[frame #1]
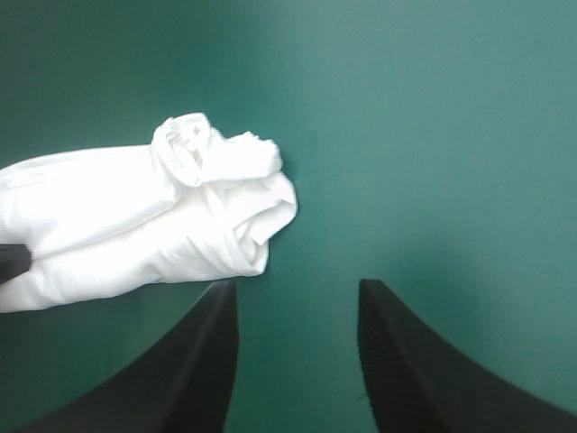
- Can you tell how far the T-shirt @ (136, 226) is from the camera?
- 37.5 cm.
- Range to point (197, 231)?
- 32.7 cm.
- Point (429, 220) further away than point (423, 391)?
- Yes.
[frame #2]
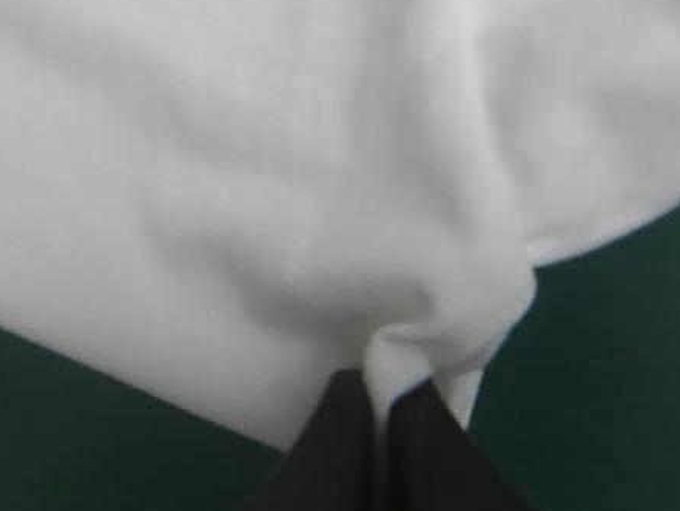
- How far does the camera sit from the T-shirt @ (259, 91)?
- 12.9 cm.
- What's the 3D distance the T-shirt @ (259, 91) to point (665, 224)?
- 7.4 cm.
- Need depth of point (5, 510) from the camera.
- 18.9 cm.
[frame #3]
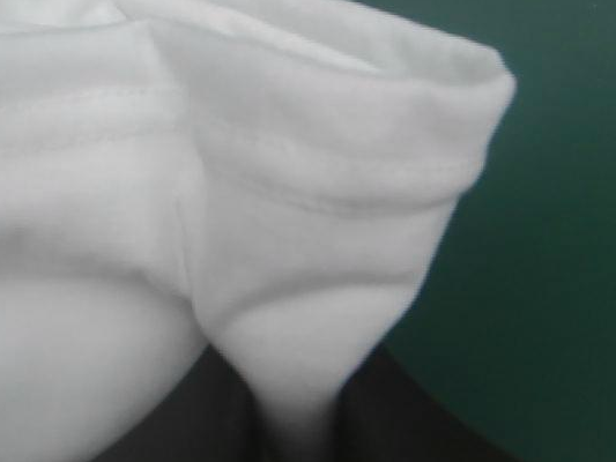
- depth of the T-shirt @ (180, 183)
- 10.6 cm.
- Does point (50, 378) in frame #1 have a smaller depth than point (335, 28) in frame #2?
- No.
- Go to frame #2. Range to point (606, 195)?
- 12.6 cm.
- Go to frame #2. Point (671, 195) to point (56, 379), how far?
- 13.1 cm.
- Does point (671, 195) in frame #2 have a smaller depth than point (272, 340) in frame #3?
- No.
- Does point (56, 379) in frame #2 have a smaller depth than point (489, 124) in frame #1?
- Yes.
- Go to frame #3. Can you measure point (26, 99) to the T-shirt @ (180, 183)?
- 3.1 cm.
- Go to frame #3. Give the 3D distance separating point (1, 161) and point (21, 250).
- 1.7 cm.
